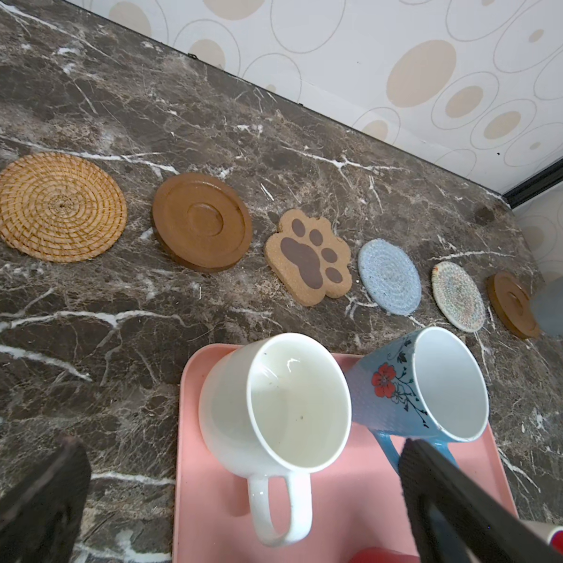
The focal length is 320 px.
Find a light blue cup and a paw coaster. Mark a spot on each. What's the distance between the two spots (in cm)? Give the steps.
Light blue cup: at (415, 384), depth: about 23.0 cm
Paw coaster: at (306, 253), depth: about 37.8 cm
Offset across the image: about 11.3 cm
Depth offset = 37.8 - 23.0 = 14.8 cm
Distance = sqrt(offset across the image^2 + depth offset^2) = sqrt(11.3^2 + 14.8^2) = 18.6 cm
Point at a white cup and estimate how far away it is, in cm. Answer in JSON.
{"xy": [275, 403], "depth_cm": 29.0}
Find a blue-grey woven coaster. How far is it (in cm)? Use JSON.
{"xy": [387, 270], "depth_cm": 42.9}
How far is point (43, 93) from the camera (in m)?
0.322
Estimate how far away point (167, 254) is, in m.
0.308
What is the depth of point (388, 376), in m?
0.254
